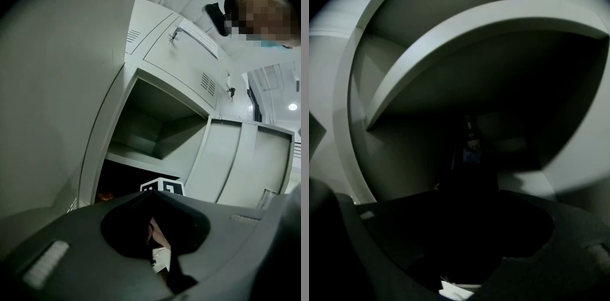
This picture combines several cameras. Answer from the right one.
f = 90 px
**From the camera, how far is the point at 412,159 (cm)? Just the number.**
20.0

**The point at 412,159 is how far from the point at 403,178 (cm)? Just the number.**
4.6

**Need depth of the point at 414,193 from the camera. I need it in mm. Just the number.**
185

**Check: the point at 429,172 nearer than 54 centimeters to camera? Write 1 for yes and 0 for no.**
1

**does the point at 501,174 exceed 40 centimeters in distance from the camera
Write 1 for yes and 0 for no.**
0

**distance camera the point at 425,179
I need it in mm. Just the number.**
220

